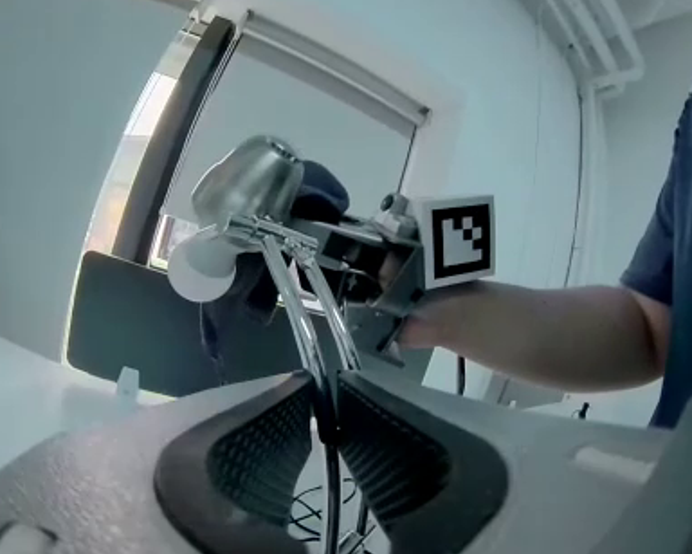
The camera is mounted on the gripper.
the depth at the spot at pixel (373, 316) (cm)? Just the number.
22.2
Can you tell how far the spot at pixel (519, 186) is from the camera (cm)? Just the number.
91.9
Is the spot at pixel (209, 219) nearer to the camera than the spot at pixel (557, 282), or the other way round?
spot at pixel (209, 219)
Say which is nearer to the lens: the spot at pixel (512, 296) or the spot at pixel (455, 101).
spot at pixel (512, 296)
Tell me how far into the scene the spot at pixel (474, 352) sits, measured from the camera. In cm, please. Just the number.
22.8
